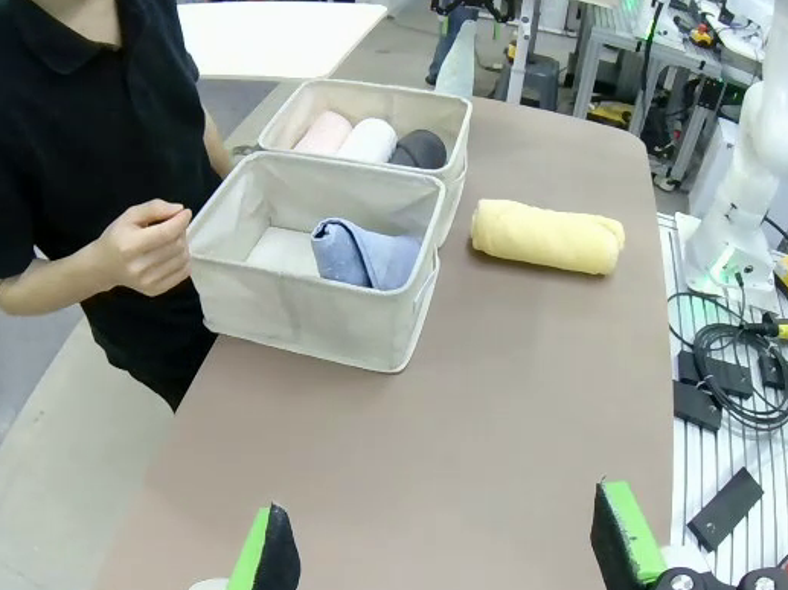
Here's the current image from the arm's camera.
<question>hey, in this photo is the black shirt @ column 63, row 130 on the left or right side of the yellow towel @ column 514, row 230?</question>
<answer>left</answer>
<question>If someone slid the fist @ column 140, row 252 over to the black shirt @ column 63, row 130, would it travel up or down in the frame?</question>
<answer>up</answer>
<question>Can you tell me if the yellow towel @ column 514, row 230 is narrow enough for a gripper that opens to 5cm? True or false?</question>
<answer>False</answer>
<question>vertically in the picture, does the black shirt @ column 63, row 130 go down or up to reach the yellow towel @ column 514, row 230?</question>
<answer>down</answer>
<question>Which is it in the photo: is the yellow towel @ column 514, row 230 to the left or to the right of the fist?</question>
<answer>right</answer>
